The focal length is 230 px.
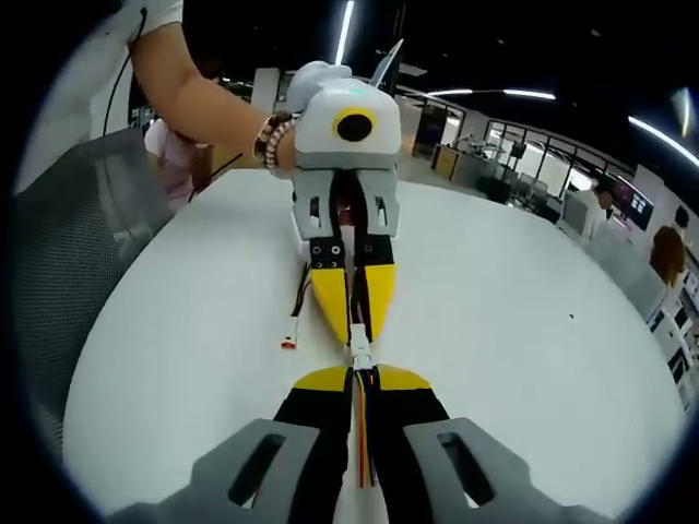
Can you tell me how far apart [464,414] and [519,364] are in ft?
0.279

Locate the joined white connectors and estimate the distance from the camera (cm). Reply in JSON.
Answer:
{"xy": [360, 357], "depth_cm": 12.7}

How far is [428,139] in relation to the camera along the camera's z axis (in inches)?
190.46

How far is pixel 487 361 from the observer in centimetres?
16.1

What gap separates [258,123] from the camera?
0.200 m

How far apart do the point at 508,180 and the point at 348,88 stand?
16.846 ft

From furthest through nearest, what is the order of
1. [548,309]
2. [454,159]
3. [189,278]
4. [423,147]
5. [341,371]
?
[423,147], [454,159], [548,309], [189,278], [341,371]

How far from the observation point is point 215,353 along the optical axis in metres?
0.132

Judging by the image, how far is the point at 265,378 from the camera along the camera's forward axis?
12.8 cm

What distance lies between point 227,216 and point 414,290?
0.875 feet

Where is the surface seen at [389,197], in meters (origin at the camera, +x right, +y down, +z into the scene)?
(0.024, -0.050, 0.164)

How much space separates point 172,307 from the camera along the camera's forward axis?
0.150 m

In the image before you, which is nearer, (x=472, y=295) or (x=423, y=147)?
(x=472, y=295)

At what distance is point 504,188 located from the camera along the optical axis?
3.721m

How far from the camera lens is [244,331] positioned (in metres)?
0.153

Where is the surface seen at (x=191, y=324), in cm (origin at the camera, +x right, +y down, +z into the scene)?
(-13.1, 4.7, 14.4)

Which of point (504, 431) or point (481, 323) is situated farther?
point (481, 323)

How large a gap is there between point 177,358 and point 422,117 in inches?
240.31
